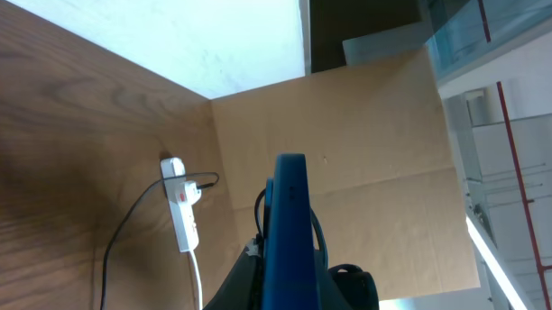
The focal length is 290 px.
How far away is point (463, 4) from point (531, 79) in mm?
1043

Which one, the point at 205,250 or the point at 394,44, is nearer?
the point at 205,250

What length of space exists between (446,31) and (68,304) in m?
3.954

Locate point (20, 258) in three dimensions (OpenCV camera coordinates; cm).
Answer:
(-27.0, 10.9, 31.4)

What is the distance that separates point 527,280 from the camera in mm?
2784

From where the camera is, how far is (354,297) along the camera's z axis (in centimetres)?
27.3

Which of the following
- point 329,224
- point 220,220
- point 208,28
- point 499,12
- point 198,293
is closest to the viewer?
point 208,28

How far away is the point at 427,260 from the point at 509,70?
2.312 meters

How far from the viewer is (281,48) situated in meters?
0.712

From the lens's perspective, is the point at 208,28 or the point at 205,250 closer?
the point at 208,28

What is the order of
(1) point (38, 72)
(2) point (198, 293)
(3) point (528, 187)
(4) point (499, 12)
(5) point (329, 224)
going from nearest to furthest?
(1) point (38, 72) → (2) point (198, 293) → (5) point (329, 224) → (4) point (499, 12) → (3) point (528, 187)

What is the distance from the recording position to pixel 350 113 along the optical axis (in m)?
0.990

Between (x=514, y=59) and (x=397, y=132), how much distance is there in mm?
1863

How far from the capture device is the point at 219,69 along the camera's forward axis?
2.566ft

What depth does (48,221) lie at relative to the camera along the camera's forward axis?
352 mm

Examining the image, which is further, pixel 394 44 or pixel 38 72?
pixel 394 44

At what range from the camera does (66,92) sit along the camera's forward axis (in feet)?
1.383

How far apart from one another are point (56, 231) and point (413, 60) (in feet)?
3.360

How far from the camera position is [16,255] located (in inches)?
12.21

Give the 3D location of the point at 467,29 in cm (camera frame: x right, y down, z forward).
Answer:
(198.2, -130.1, 294.9)

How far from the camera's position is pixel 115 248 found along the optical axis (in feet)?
1.486

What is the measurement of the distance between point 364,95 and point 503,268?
2.775m

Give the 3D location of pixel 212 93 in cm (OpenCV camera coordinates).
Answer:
(-21.5, -21.0, 100.0)
